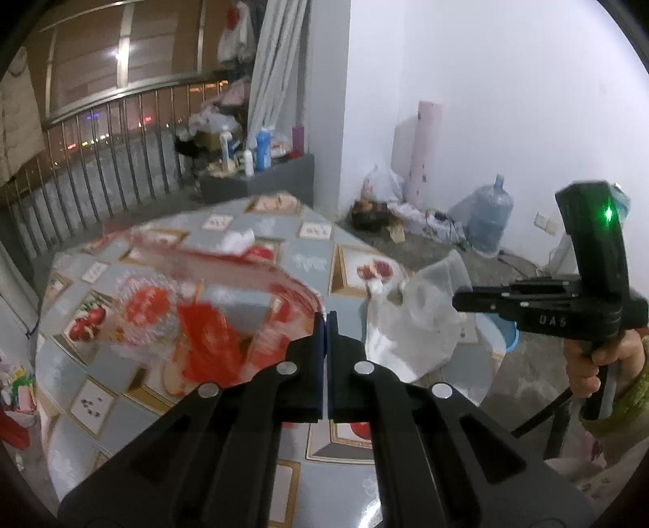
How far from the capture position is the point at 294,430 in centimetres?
18.5

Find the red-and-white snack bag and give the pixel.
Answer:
(211, 332)

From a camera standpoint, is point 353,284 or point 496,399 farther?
point 496,399

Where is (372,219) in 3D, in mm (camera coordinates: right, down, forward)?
(264, -218, 1389)

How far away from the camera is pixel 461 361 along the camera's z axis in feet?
0.798

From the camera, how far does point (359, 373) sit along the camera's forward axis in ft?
0.249

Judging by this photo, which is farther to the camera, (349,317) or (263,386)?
(349,317)

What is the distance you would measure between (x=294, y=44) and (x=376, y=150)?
89.3 centimetres

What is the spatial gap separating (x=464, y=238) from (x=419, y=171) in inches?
20.14

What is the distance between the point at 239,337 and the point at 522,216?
1.691m

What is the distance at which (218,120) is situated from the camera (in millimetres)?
1312

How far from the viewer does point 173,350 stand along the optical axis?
0.760ft

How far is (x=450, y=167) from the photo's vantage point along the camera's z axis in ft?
4.702

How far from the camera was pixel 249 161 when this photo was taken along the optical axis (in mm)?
954

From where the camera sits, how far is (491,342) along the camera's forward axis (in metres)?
0.264

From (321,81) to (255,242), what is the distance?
1.255m

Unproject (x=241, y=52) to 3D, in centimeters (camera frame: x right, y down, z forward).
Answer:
(-65.1, -157.8, 133.4)

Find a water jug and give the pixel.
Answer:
(489, 219)

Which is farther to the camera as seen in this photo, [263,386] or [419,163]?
[419,163]

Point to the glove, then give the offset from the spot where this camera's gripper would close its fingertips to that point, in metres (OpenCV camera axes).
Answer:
(409,332), offset (0.098, 0.052, 0.142)
